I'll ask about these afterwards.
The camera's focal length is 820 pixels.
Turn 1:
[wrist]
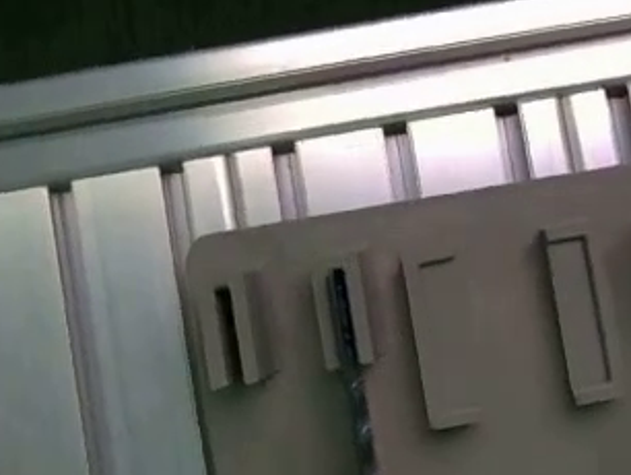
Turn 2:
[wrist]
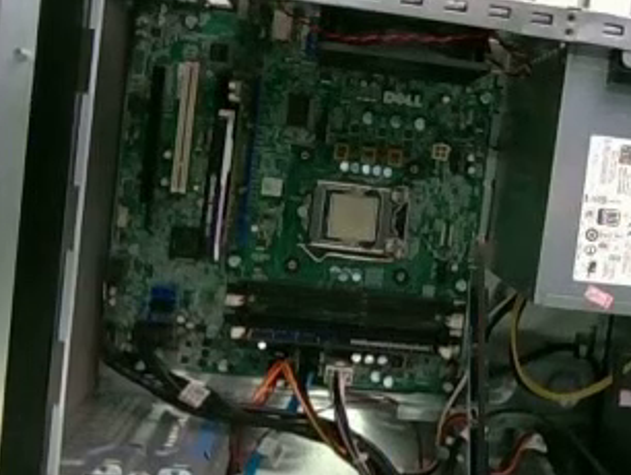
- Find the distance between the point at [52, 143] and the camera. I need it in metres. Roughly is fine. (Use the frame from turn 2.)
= 0.41
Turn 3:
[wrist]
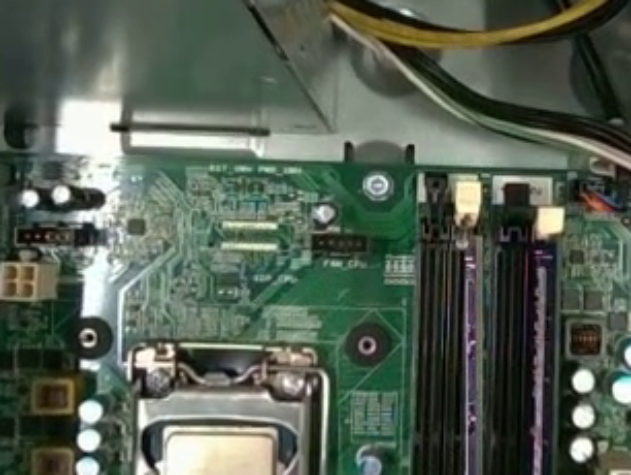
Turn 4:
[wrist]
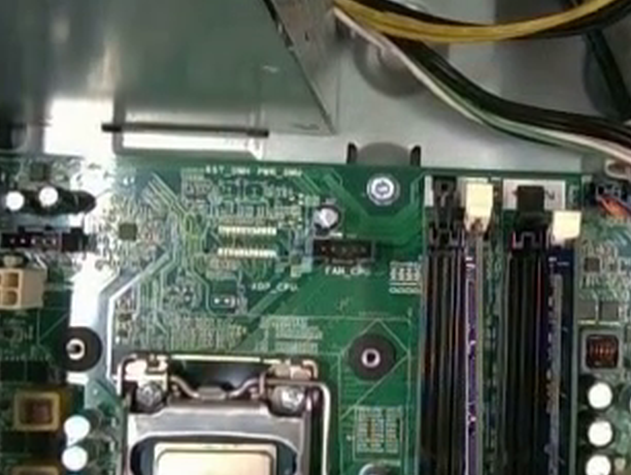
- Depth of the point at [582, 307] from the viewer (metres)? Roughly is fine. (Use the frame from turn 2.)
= 0.42
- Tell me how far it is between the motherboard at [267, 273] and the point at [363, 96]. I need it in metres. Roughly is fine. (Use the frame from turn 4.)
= 0.05
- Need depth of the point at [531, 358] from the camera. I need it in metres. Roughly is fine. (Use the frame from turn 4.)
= 0.20
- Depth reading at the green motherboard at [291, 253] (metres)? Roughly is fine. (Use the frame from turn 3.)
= 0.23
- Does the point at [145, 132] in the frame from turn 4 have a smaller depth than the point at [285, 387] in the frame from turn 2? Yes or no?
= yes
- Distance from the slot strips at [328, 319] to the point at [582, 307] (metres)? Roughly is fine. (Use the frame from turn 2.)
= 0.19
